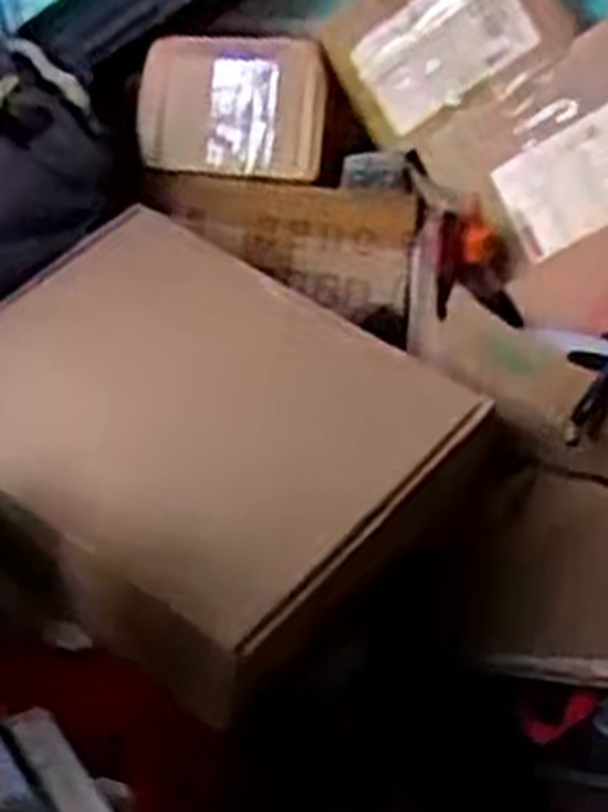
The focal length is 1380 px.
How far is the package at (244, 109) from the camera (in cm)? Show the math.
Edges: (135, 109), (326, 109)
Physical size: about 14.6 cm
Apparent size = 326 - 135 = 191 px
Distance = focal length * physical size / apparent size = 1380 * 14.6 / 191 = 105.5 cm
